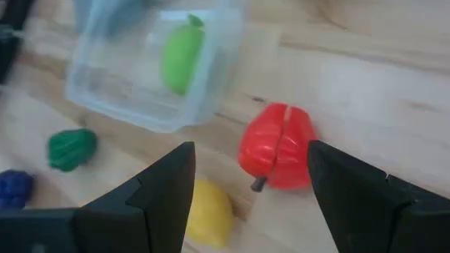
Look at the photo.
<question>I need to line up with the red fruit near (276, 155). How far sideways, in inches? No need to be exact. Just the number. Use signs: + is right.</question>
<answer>+1</answer>
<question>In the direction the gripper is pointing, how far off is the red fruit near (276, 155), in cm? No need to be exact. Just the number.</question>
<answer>6</answer>
